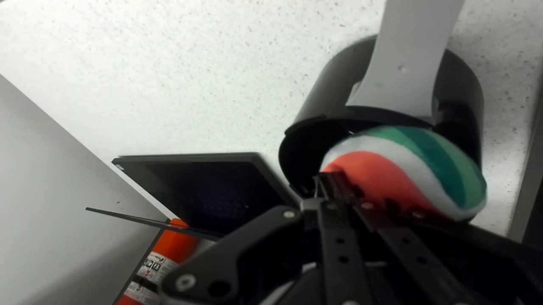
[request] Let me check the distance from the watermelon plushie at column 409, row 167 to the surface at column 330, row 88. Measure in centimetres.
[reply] 6.7
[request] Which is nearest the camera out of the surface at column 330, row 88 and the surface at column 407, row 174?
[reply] surface at column 407, row 174
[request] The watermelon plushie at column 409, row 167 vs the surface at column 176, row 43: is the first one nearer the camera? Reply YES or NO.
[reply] YES.
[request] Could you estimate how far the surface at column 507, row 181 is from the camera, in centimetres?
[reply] 24.2
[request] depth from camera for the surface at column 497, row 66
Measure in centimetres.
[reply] 17.9
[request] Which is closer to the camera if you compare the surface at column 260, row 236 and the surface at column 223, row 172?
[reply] surface at column 260, row 236
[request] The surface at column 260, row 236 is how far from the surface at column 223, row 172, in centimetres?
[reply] 31.7
